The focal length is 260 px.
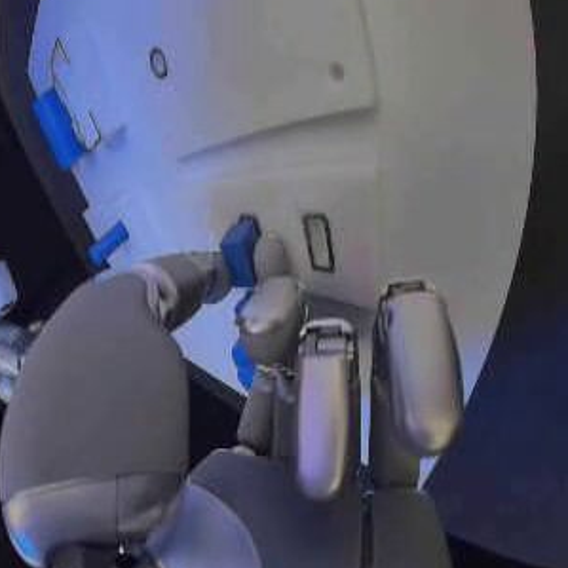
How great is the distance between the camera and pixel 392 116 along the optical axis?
7.7cm

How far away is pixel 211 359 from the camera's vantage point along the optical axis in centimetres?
28.7

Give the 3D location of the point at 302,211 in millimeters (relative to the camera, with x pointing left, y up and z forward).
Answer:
(-8, 25, 109)

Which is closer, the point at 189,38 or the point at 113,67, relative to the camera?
the point at 189,38

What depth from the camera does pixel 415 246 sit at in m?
0.097

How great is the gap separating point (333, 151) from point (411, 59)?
0.127 ft

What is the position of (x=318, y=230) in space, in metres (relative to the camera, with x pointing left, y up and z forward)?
(-0.015, 0.018, 0.109)

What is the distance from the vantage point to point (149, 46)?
0.093 metres

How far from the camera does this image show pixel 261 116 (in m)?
0.092

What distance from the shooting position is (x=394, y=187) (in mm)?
90

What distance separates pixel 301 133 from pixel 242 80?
28mm

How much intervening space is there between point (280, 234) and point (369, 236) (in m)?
0.042

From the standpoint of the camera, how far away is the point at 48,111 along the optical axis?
0.137m

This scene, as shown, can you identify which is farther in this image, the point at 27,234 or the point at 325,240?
the point at 27,234

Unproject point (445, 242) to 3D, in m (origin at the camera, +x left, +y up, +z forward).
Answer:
(-0.062, 0.013, 0.089)

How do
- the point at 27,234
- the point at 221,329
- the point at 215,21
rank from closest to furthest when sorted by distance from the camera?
1. the point at 215,21
2. the point at 221,329
3. the point at 27,234

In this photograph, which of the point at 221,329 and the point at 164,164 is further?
the point at 221,329

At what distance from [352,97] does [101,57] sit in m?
0.150

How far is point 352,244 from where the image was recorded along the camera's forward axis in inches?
4.12

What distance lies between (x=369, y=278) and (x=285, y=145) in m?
0.056

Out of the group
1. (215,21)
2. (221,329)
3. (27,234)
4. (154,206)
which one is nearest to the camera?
(215,21)

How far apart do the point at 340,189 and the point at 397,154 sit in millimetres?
23

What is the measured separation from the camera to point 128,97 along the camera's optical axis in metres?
0.122
